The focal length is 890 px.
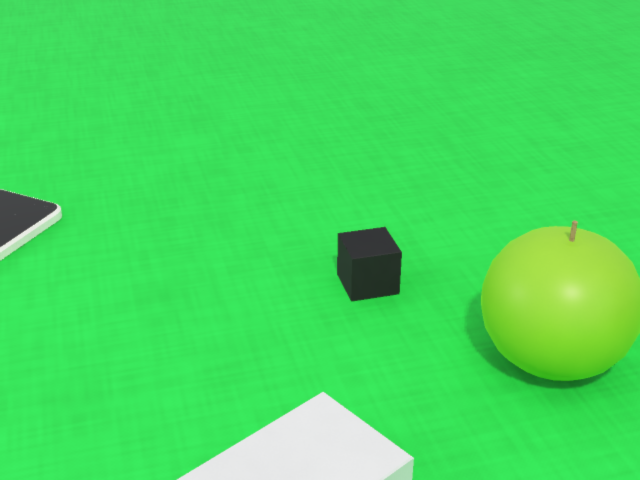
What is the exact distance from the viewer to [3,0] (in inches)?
40.01

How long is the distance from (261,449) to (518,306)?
0.450 feet

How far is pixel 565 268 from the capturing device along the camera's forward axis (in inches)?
16.20

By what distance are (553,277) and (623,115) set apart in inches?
14.83

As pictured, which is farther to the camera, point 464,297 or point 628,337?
point 464,297

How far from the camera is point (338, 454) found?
1.220ft

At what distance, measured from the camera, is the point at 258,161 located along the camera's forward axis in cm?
66.1

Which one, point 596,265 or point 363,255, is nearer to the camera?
point 596,265

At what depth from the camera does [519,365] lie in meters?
0.434

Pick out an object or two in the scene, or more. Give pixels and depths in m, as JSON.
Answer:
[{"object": "block", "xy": [368, 263], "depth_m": 0.496}]

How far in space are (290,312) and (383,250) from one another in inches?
2.47

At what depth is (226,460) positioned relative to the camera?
369 millimetres

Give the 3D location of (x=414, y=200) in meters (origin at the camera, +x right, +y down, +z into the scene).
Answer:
(0.065, -0.027, 0.610)

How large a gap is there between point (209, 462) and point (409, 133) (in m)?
0.398

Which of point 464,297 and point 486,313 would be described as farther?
point 464,297

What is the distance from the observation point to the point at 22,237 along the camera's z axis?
55.4 centimetres

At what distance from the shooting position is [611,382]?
447 mm

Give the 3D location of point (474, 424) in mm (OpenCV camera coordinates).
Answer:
(73, 87, 421)
